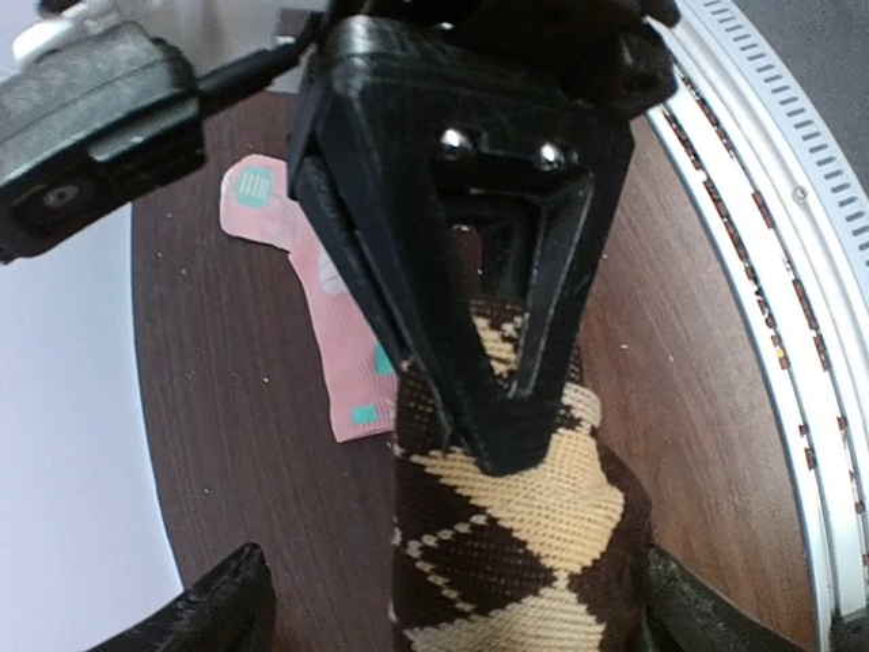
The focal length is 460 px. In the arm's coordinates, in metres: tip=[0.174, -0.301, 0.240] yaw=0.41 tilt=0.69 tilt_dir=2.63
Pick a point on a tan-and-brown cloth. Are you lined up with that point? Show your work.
Tan-and-brown cloth: at (518, 563)
Spot straight below the gripper: (451, 577)
Error right in the image ≈ 0.020 m
Error up in the image ≈ 0.012 m
Image right, in the arm's axes = (cos(yaw), sin(yaw)) = (cos(0.41), sin(0.41)) = (0.917, 0.399)
Image up, in the arm's axes = (-sin(yaw), cos(yaw)) = (-0.399, 0.917)
Move = error right × image right + error up × image up = 0.020 × (0.917, 0.399) + 0.012 × (-0.399, 0.917) = (0.014, 0.019) m
Goal = tip + move = (0.174, -0.301) + (0.014, 0.019) = (0.188, -0.282) m
Length of the move = √(0.014² + 0.019²) = 0.024 m
Lined up (within 0.02 m)? 0.024 ≥ 0.02, so no
